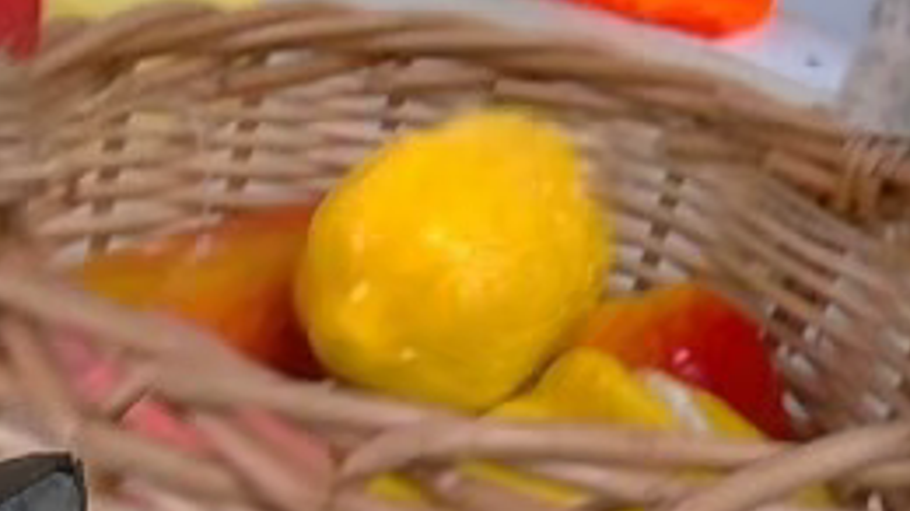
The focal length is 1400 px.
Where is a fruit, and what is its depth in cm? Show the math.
Position in the image: (463, 246)
Endpoints: (358, 166), (549, 356)
Span in pixels = √((549 - 358)² + (356 - 166)²) = 269 px
Actual span ≈ 4.7 cm
Depth = focal length × actual span / span in pixels = 1400 × 4.7 / 269 = 24.5 cm
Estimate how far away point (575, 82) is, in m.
0.301
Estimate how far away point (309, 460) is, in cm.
14.2
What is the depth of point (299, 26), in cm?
28.9
